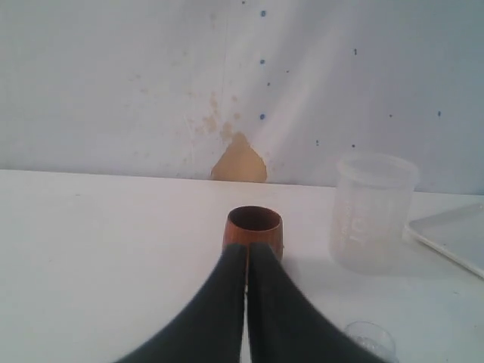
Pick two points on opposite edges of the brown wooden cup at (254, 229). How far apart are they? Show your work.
Real size ≈ 6.7 cm
Edge pixels: (226, 223), (282, 235)
Size in pixels = √((282 − 226)² + (235 − 223)²) = 57 px
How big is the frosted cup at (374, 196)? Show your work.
Real size ≈ 16.3 cm
Edge pixels: (367, 272), (379, 153)
Size in pixels = √((379 − 367)² + (272 − 153)²) = 120 px
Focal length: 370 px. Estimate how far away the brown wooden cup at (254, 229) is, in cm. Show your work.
Distance = focal length × real size / size in pixels = 370 × 6.7 / 57 = 43.5 cm
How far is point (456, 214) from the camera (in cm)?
65.8
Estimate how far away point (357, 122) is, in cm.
72.3
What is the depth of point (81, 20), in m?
0.655
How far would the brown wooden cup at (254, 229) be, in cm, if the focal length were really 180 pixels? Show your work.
Distance = focal length × real size / size in pixels = 180 × 6.7 / 57 = 21.2 cm
